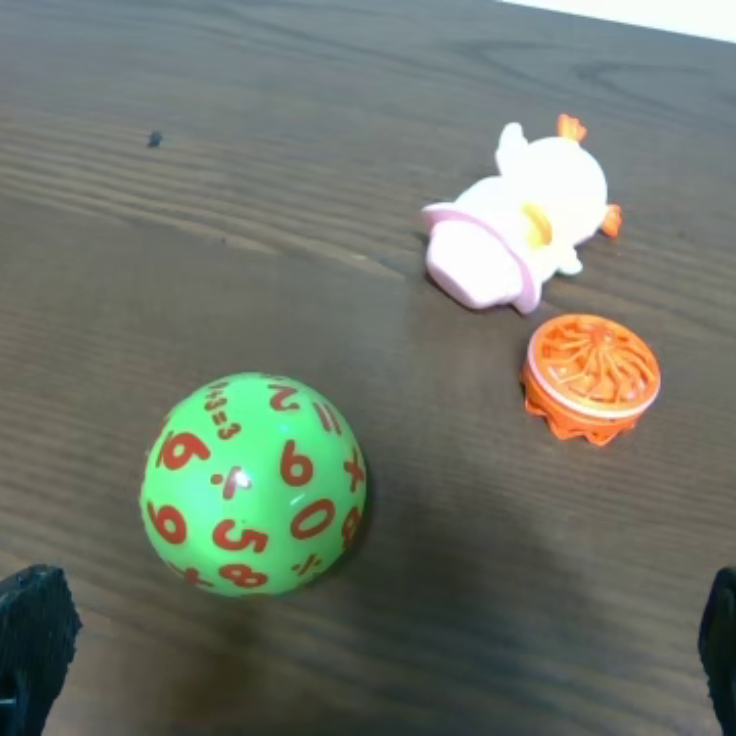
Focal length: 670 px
Could a parallel gripper set to 3 centimetres close around the orange disc toy seen at (589, 377)? True or false?
false

How far away from the viewer does the orange disc toy seen at (589, 377) sit? Roughly is fine. Write numbers in words.
twenty-five centimetres

